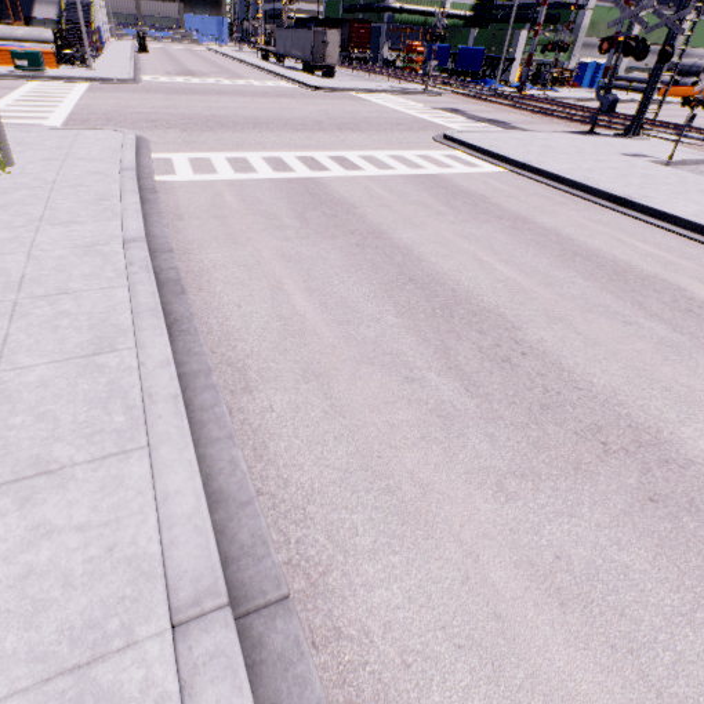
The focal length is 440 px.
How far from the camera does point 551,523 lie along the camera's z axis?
3.80m

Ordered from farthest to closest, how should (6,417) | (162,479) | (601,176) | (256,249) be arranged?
1. (601,176)
2. (256,249)
3. (6,417)
4. (162,479)

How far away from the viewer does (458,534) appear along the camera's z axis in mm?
3623

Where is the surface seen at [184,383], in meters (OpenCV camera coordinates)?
(-1.75, 0.30, 4.55)

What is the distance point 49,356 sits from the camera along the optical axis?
436cm

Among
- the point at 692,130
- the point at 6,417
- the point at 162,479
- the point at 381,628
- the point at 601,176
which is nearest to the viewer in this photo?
the point at 381,628

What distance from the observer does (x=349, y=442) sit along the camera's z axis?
4.25 metres

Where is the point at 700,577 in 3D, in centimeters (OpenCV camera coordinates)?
(258, 166, 358)

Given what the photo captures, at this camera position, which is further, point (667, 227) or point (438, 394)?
point (667, 227)

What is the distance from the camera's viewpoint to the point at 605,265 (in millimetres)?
8273

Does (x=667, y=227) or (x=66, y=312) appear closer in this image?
(x=66, y=312)

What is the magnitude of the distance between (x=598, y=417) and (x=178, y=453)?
4218 mm

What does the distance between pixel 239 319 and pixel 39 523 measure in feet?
10.5

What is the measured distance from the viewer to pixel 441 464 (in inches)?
164

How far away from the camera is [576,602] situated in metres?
3.32

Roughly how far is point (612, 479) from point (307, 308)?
12.9 feet

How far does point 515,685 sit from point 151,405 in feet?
11.0

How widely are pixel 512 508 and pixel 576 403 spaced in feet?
5.83

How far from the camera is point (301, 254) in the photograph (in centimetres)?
747

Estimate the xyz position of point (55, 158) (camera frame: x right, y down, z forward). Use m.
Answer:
(-7.20, -4.73, 10.04)

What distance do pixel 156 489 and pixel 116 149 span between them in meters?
11.2

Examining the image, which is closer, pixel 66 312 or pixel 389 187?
pixel 66 312

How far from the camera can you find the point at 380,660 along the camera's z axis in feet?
9.49
